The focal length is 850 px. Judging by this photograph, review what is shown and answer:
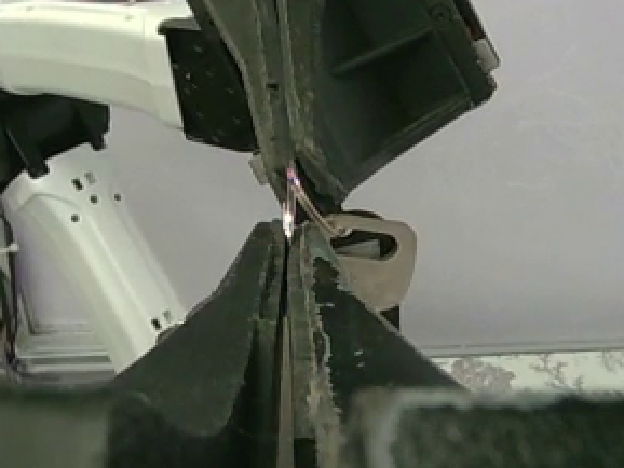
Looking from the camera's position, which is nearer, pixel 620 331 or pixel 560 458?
pixel 560 458

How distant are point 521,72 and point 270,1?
61.7cm

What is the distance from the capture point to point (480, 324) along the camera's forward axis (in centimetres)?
90.8

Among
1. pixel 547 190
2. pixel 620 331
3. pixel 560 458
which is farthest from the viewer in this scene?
pixel 620 331

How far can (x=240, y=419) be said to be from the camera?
0.066 meters

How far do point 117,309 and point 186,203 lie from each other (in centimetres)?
31.1

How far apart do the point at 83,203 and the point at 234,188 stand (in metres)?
0.306

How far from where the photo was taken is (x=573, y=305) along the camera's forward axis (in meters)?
0.893

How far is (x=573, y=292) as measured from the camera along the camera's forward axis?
88.5 cm

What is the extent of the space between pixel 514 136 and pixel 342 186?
2.192ft

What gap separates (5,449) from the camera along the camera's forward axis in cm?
3.4

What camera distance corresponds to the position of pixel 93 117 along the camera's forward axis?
0.554 meters

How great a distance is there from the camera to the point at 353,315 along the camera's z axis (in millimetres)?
103

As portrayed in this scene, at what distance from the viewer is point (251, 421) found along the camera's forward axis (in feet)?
0.227

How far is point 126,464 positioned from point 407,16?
0.201 metres

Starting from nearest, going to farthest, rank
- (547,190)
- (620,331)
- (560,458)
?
(560,458) < (547,190) < (620,331)

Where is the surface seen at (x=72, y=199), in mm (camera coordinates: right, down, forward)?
(-153, -23, 538)

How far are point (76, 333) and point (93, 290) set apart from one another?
1.246 ft

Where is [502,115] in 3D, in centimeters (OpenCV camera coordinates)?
(17.9, -11.3, 79.4)

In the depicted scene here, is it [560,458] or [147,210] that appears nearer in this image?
[560,458]

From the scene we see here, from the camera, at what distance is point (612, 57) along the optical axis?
2.506 feet

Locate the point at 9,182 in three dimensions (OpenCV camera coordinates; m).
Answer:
(-0.192, -0.033, 0.533)

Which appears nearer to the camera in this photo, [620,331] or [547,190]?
[547,190]
